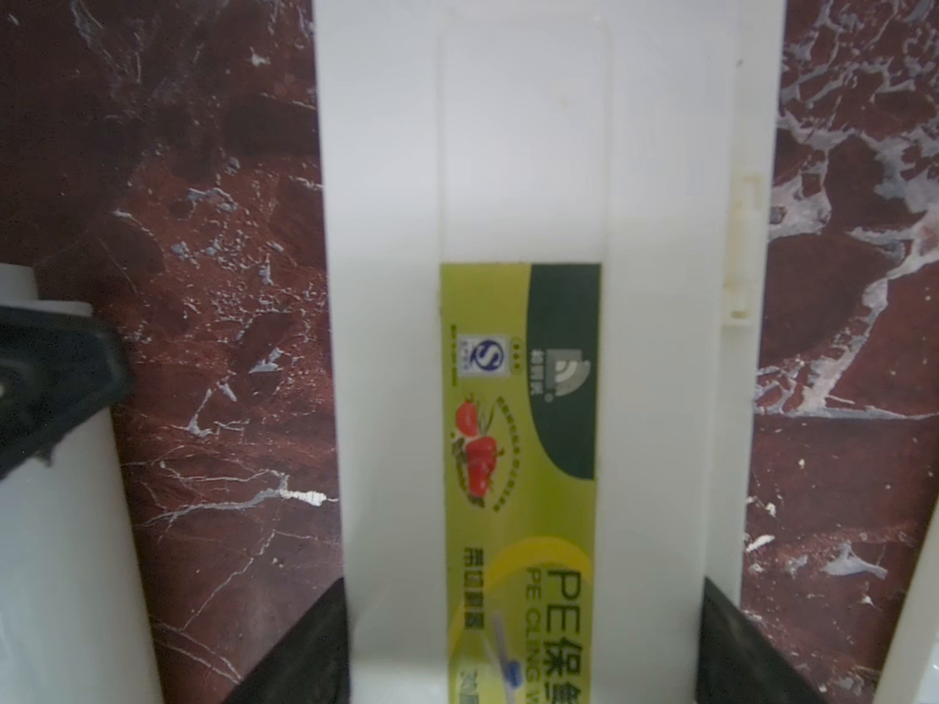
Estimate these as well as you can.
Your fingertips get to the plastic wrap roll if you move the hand 6.6 inches left, 2.6 inches down and 0.8 inches forward.
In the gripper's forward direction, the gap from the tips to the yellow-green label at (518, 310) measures 0.4 inches.
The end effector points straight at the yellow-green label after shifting 0.0 inches left and 2.4 inches up.
